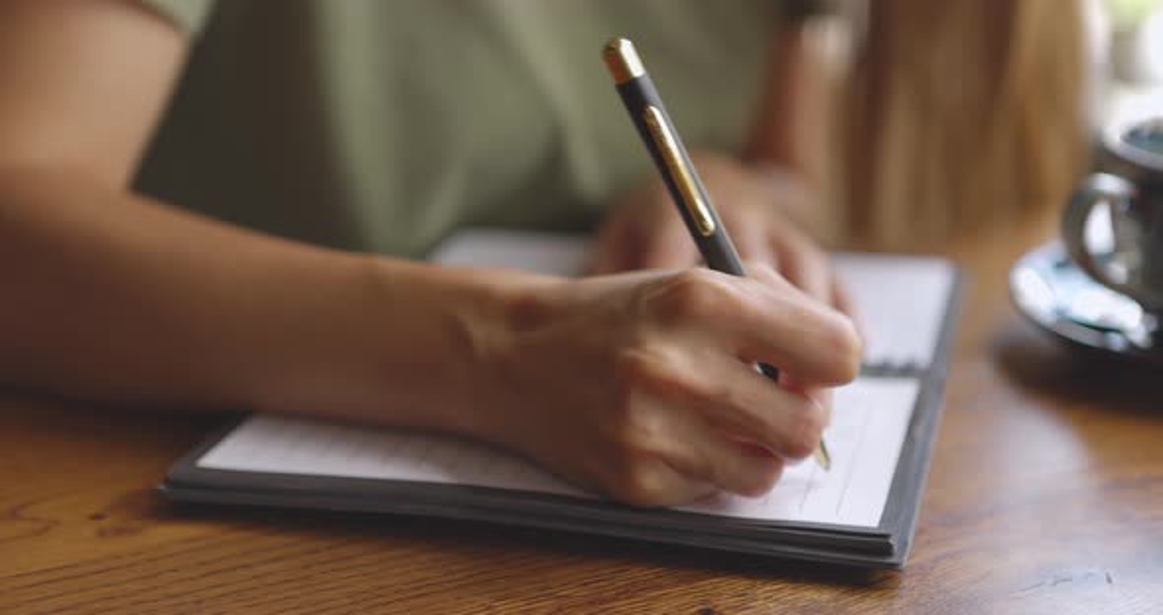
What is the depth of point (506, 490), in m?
0.693
